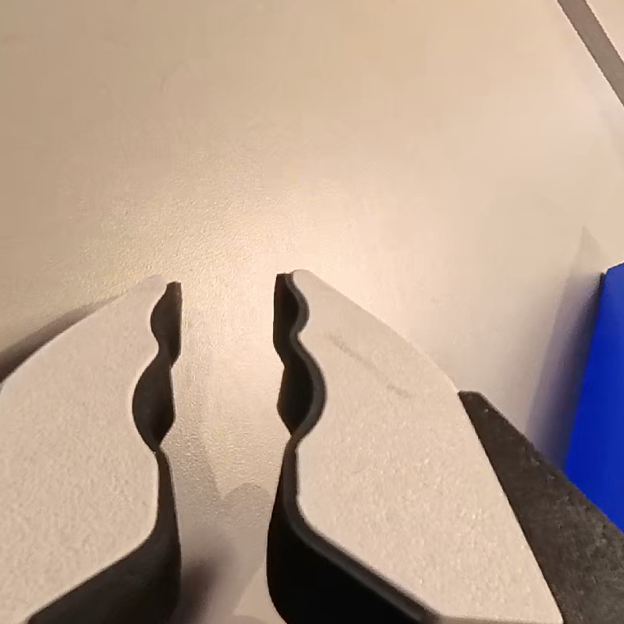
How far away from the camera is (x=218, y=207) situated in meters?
0.179

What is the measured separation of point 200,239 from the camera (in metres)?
0.172

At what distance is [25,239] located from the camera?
0.137 m

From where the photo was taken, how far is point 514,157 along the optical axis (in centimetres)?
31.5

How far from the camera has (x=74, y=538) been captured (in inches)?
2.71

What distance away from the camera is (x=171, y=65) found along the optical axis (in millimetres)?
182

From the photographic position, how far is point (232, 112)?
0.638 ft

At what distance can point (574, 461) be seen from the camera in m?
0.261
